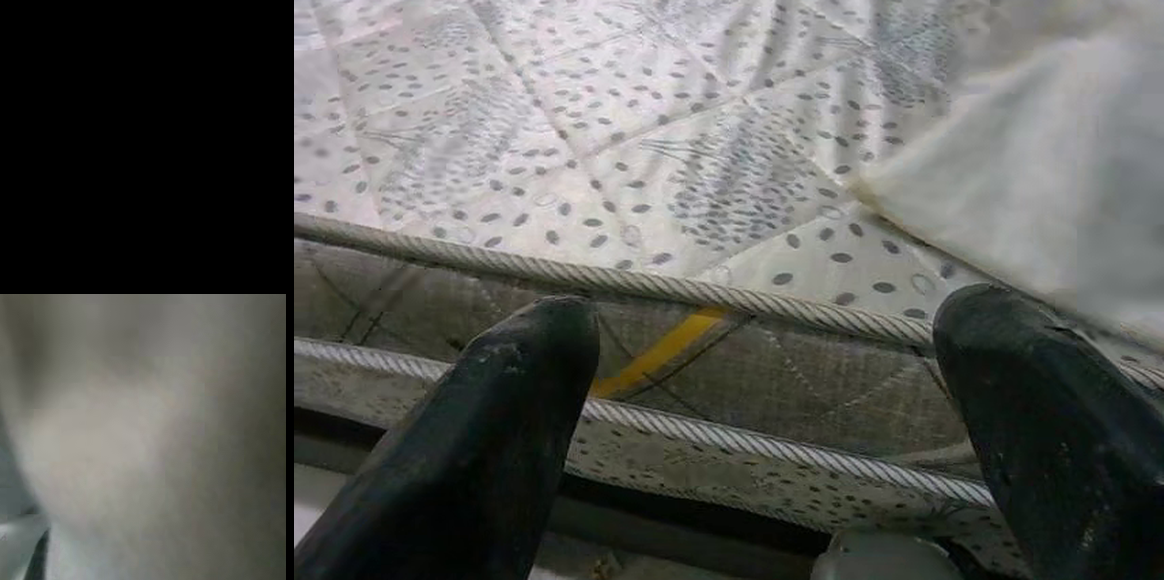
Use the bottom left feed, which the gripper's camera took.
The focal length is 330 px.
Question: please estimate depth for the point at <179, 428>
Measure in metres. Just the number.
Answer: 0.089

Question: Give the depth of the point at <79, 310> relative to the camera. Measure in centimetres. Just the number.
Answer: 9.6

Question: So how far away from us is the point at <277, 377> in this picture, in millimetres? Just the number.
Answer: 83

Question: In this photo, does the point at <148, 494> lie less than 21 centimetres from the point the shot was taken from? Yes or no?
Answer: Yes

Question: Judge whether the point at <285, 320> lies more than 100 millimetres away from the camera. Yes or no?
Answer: No

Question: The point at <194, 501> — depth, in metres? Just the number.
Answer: 0.084

